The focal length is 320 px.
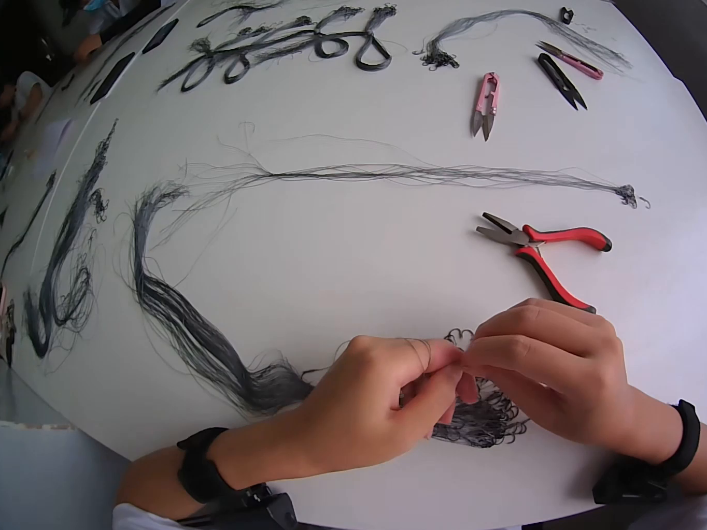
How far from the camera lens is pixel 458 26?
0.336m

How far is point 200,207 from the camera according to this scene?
0.299 meters

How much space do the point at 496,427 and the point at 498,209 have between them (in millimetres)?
174

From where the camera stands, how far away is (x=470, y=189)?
0.829 ft

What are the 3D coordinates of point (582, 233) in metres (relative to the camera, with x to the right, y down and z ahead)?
(0.187, -0.028, 0.212)

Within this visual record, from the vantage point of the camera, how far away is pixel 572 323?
0.123 metres

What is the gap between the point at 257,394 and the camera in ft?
0.753

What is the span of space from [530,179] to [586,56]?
0.930 ft

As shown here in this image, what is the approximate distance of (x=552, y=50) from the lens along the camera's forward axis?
299 millimetres

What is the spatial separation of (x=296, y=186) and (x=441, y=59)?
0.232 m

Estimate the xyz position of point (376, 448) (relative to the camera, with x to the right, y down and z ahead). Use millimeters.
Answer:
(8, 89, 136)

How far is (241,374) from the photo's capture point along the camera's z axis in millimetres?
241

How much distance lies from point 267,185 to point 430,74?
8.49 inches

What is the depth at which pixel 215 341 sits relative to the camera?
9.89 inches

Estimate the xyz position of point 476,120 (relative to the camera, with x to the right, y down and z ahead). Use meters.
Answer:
(0.117, -0.145, 0.275)

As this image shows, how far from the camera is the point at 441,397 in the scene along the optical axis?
145mm

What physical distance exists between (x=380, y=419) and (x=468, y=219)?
17.2cm
